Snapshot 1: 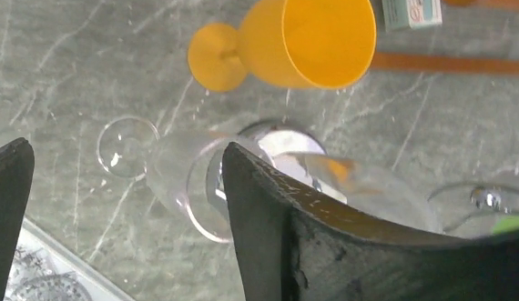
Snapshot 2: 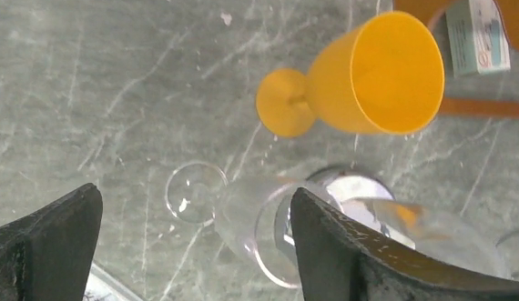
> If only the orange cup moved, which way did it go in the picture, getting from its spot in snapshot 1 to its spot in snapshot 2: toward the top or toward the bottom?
toward the bottom
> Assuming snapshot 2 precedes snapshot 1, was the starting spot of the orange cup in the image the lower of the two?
yes
